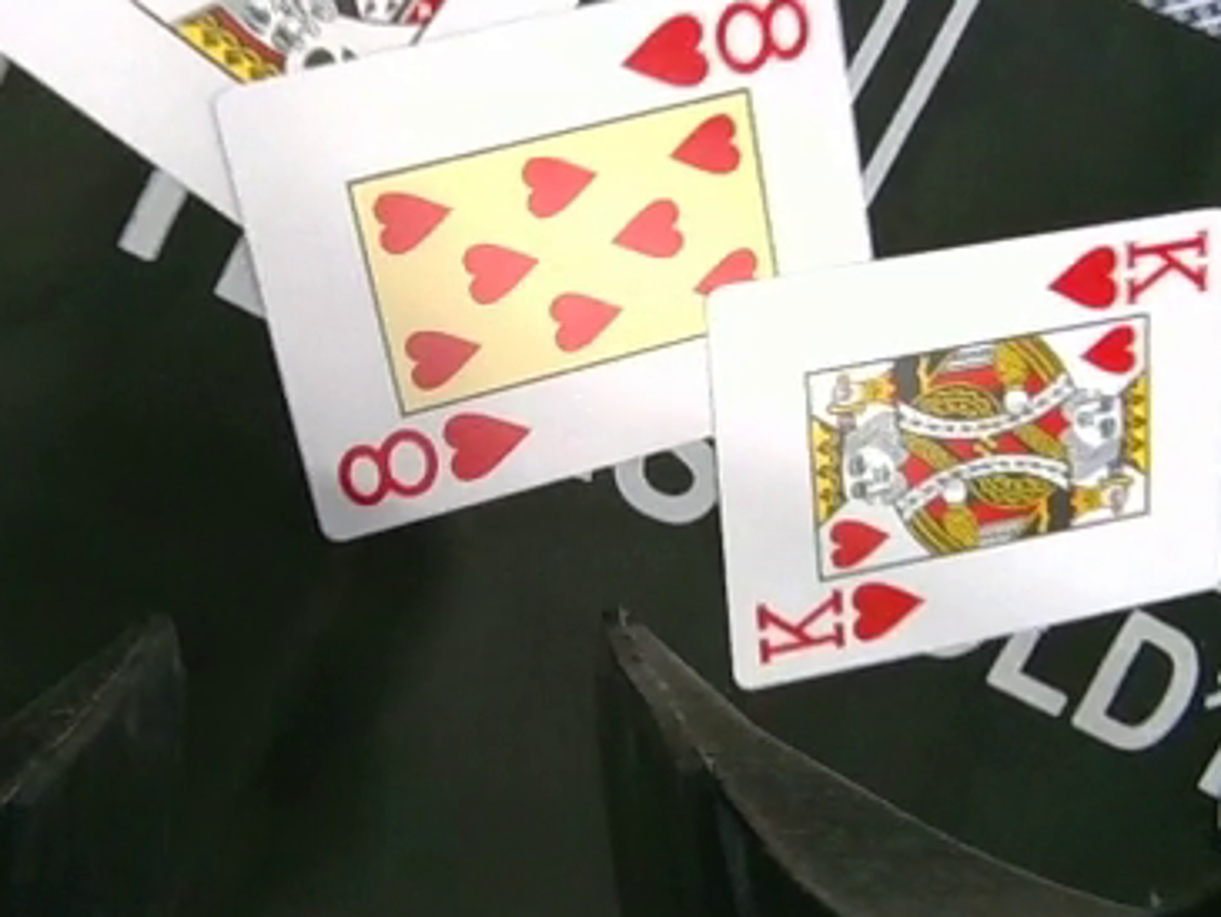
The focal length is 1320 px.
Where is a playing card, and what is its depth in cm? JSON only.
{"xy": [971, 443], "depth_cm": 20.2}
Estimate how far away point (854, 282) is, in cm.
19.2
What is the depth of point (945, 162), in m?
0.19
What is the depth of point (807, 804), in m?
0.09
